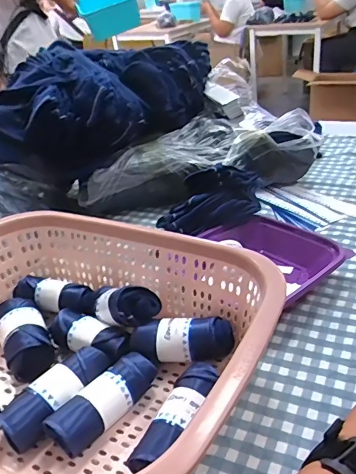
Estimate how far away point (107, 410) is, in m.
0.358
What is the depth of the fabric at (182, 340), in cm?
42.5
